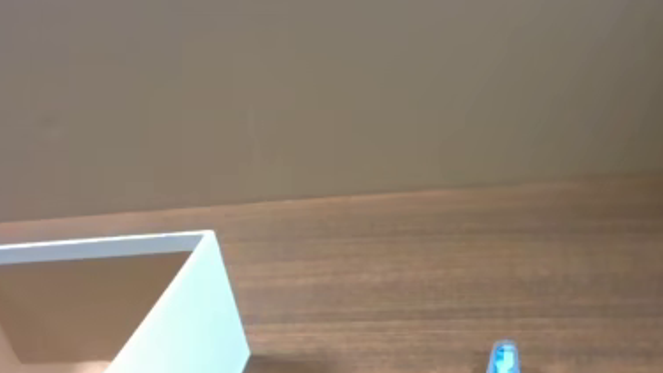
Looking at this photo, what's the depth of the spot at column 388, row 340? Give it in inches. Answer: 15.8 in
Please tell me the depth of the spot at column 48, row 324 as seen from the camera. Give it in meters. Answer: 0.429 m
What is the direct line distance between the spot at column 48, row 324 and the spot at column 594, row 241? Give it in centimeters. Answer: 42.8 cm
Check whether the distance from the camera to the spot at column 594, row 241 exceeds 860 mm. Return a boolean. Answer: False
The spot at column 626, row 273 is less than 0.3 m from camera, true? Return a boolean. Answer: False
